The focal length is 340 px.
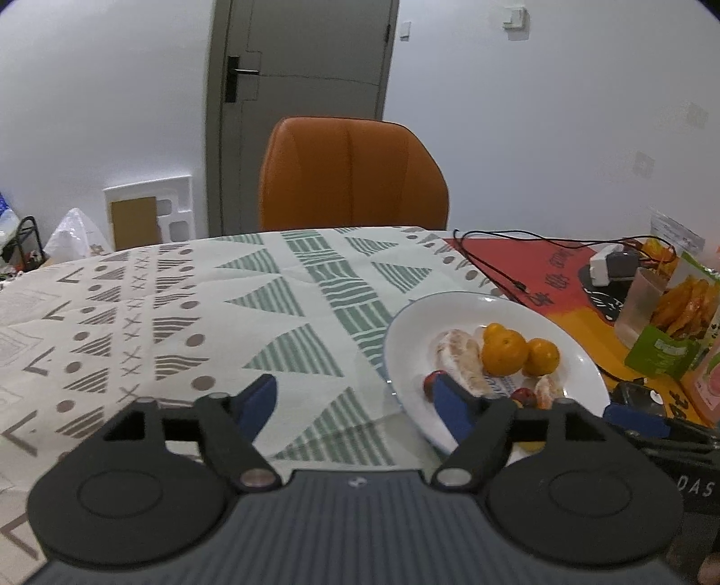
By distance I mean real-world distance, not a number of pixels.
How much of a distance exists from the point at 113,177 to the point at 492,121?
1.563 meters

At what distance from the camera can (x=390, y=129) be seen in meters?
0.726

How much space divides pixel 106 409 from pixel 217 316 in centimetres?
13.1

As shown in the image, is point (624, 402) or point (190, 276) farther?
point (190, 276)

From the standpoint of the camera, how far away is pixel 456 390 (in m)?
0.119

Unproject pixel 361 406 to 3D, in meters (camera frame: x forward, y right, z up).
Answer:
(0.231, 0.003, -0.075)

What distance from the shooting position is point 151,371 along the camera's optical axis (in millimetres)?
222

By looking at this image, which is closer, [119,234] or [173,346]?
[173,346]

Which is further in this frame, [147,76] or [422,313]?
[147,76]

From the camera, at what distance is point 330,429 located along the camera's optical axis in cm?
21.1

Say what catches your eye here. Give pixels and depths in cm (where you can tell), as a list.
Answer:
- orange chair (353,173): 71.6 cm
- patterned tablecloth (179,315): 27.4 cm
- glass (639,311)

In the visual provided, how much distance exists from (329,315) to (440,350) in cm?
10.8

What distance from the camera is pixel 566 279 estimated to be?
0.479 m

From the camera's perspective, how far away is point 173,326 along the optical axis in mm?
263

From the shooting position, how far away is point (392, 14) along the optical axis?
1.179 metres

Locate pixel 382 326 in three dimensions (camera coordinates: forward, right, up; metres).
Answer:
(0.312, 0.024, -0.024)

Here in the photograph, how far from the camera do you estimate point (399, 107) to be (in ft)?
4.466

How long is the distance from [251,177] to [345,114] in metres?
0.539
